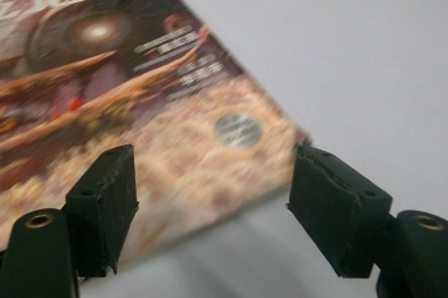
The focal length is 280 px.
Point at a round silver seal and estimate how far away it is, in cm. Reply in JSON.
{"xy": [238, 126], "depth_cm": 14.8}
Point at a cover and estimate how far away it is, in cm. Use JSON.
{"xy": [60, 80], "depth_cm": 17.0}
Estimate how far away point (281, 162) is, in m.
0.137
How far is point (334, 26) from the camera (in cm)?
20.6
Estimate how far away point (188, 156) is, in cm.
14.0
